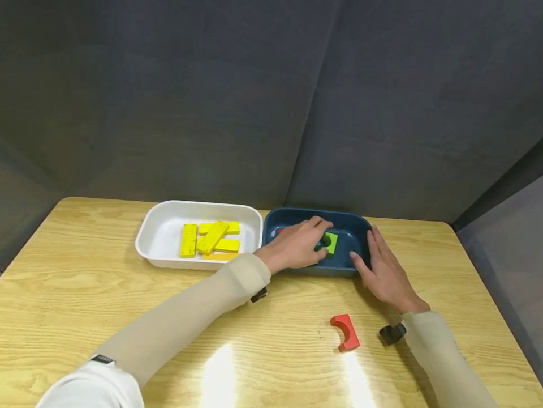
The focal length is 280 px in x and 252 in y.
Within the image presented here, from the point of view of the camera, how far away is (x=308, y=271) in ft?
1.928

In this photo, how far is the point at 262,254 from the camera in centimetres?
45.6

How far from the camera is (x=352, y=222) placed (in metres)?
0.645

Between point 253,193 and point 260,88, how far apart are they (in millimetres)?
286

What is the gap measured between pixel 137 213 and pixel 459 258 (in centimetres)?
78.7

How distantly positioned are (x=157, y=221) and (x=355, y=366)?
1.600 ft

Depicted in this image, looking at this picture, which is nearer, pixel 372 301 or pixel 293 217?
pixel 372 301

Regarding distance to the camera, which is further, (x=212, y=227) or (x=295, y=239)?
(x=212, y=227)

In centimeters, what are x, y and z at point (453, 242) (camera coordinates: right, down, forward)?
(45.8, 10.8, 68.4)

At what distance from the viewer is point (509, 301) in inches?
23.11

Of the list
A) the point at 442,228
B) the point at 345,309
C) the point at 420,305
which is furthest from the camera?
the point at 442,228

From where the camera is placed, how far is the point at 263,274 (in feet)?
1.371

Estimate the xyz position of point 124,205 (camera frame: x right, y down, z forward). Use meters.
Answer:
(-0.364, 0.005, 0.695)

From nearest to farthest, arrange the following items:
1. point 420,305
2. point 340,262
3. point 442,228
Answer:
point 420,305, point 340,262, point 442,228

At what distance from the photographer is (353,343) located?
0.471 metres

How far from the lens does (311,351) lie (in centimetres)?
48.6

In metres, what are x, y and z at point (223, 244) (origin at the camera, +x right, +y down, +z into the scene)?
(-0.105, 0.100, 0.618)

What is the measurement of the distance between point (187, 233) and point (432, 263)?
0.568 metres

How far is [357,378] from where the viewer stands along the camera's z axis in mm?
458

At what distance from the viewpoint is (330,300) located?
0.550 meters

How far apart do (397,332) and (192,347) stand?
1.127ft

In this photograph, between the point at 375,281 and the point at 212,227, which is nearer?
the point at 375,281

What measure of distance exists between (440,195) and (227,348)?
58.2 centimetres
